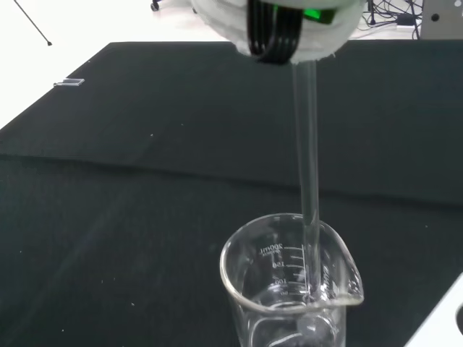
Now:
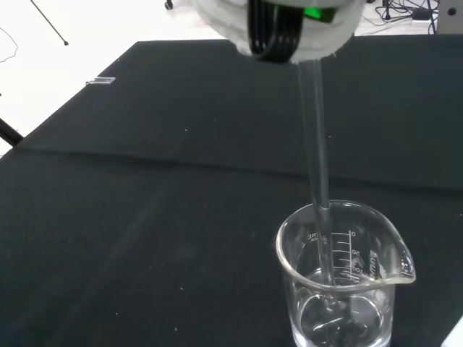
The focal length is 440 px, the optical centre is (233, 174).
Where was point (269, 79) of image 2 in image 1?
[241, 83]
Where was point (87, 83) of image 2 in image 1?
[55, 85]
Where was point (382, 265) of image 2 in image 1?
[334, 282]
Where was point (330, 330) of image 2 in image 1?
out of view
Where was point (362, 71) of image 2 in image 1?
[334, 76]
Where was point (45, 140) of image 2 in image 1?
[7, 144]
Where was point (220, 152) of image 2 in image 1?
[186, 158]
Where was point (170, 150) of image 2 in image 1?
[134, 155]
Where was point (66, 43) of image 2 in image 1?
[49, 44]
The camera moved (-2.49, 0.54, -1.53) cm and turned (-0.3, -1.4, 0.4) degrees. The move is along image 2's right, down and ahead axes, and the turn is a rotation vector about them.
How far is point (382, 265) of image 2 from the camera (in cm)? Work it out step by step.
Same point in image 1: (334, 282)
Lens distortion: small
With the camera's turn undone = (334, 282) rotated by (0.3, 1.4, -0.4) degrees = (346, 279)
Parallax in x = 346 − 382 = -36 px
Pixels from centre = 346 − 233 = 113 px
Depth = (focal length × move right − pixels from centre × move ahead) ÷ parallax = (440 × (-2.49) − 113 × (-1.53)) ÷ (-36) = (-1095.6 − (-172.89)) ÷ (-36) = -922.71 ÷ (-36) = 25.6 cm
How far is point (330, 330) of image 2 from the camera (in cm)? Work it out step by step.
Same point in image 1: out of view, so can't triangulate
Depth ≈ 28.6 cm
